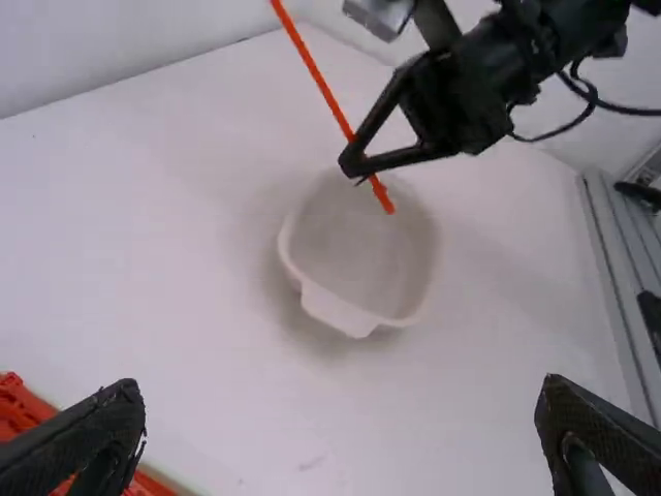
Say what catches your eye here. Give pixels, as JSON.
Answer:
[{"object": "tie", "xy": [329, 98]}, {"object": "bowl", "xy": [296, 267]}]

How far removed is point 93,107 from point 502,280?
0.491 metres

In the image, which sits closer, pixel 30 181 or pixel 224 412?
pixel 224 412

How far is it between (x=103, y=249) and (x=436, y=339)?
291 mm

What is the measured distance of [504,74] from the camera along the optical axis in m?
0.254

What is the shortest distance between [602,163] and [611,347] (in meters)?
0.533

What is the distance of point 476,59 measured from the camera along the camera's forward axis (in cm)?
24.8

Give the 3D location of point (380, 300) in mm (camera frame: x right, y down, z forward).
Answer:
(38, 45, 377)

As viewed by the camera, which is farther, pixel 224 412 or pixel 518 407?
pixel 518 407

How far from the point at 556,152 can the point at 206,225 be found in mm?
791

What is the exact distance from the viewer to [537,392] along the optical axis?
0.373 meters

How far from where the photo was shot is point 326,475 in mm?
256

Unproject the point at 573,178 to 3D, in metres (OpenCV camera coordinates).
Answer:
(0.482, -0.152, 0.824)

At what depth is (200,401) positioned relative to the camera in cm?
25.9

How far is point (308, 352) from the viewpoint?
1.028 ft

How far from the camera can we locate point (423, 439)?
0.298 metres

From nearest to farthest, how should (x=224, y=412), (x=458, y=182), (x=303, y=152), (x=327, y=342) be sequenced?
(x=224, y=412)
(x=327, y=342)
(x=303, y=152)
(x=458, y=182)

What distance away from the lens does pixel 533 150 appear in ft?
2.784
